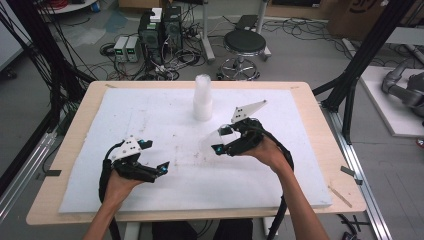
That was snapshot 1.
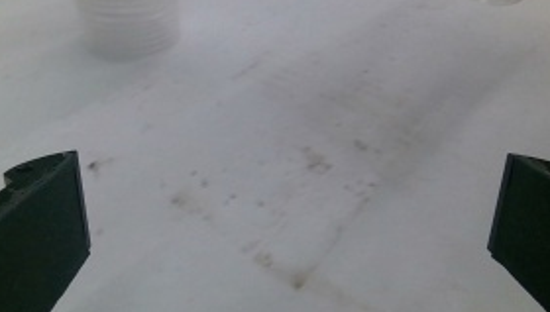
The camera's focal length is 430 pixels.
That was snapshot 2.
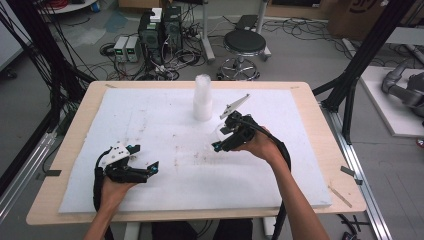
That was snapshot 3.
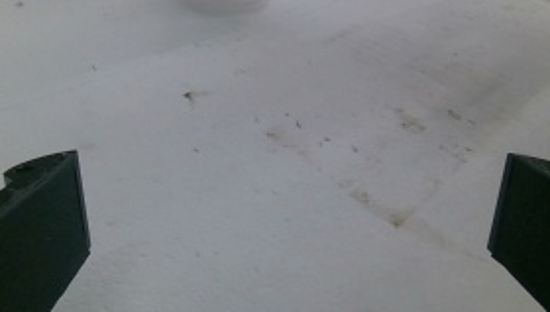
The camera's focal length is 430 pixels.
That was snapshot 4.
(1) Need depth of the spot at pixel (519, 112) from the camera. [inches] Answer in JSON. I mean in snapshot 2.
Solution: {"value_in": 11.4}
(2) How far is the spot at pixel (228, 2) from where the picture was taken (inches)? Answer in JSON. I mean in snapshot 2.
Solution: {"value_in": 14.9}
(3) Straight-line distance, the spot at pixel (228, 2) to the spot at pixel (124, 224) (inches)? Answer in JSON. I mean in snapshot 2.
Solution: {"value_in": 10.0}
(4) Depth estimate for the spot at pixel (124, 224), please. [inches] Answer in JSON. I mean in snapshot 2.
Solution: {"value_in": 7.5}
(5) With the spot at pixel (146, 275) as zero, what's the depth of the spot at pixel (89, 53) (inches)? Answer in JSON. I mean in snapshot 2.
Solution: {"value_in": 4.9}
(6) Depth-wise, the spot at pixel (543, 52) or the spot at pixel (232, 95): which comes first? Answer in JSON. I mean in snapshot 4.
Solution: {"value": "spot at pixel (232, 95)"}
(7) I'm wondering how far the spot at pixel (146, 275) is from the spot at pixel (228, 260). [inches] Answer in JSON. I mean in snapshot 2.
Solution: {"value_in": 1.4}
